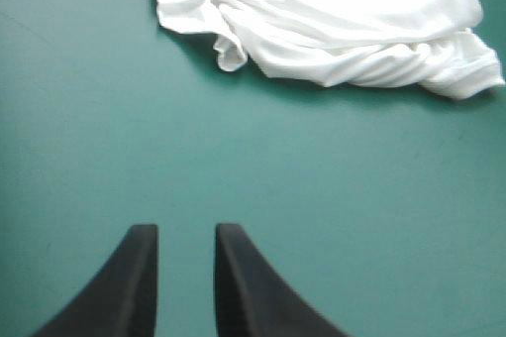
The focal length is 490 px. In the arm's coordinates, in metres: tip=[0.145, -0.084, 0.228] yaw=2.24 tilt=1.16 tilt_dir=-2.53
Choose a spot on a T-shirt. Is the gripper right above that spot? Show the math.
T-shirt: at (318, 5)
Where the gripper would land: below the picture
Error right in the picture ≈ 0.151 m
Error up in the picture ≈ 0.365 m
Picture right, in the arm's axes = (cos(yaw), sin(yaw)) = (cos(2.24), sin(2.24)) = (-0.620, 0.784)
Picture up, in the arm's axes = (-sin(yaw), cos(yaw)) = (-0.784, -0.620)
Move = error right × picture right + error up × picture up = 0.151 × (-0.620, 0.784) + 0.365 × (-0.784, -0.620) = (-0.380, -0.108) m
New position = tip + move = (0.145, -0.084) + (-0.380, -0.108) = (-0.235, -0.192) m
Distance to move = √((-0.380)² + (-0.108)²) = 0.395 m
Lined up (within 0.02 m)? 0.395 ≥ 0.02, so no
